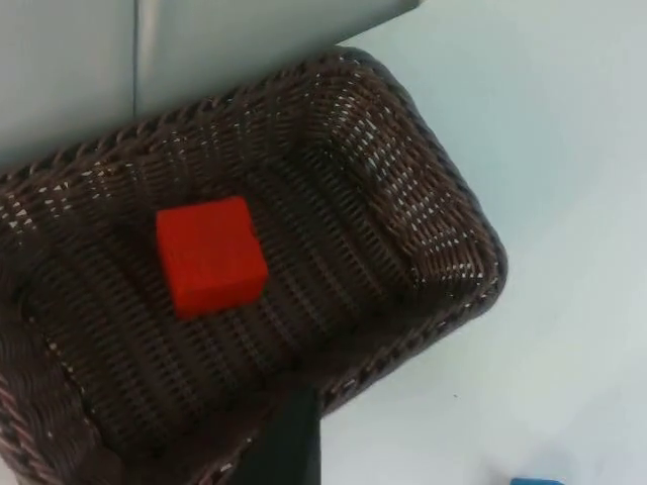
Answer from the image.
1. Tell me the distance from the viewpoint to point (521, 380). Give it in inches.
17.4 in
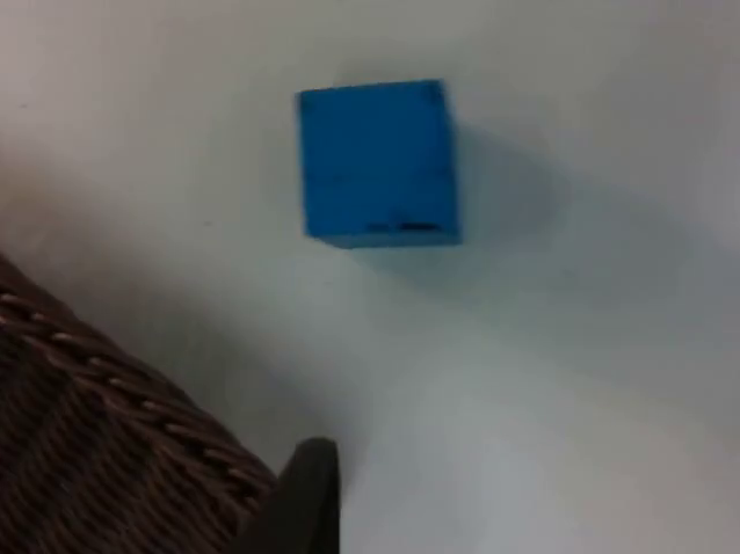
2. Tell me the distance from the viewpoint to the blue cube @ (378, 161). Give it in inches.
9.0 in
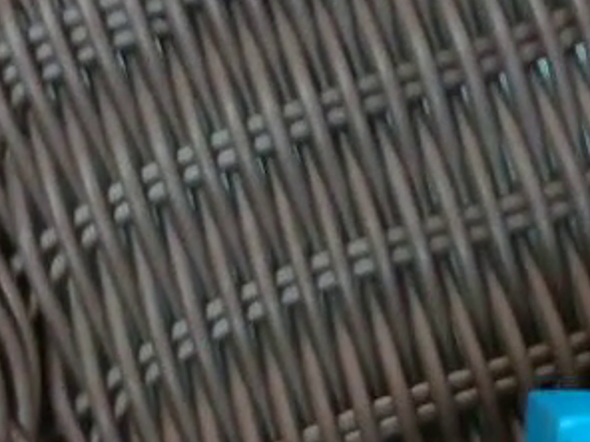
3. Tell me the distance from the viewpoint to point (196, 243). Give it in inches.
6.8 in
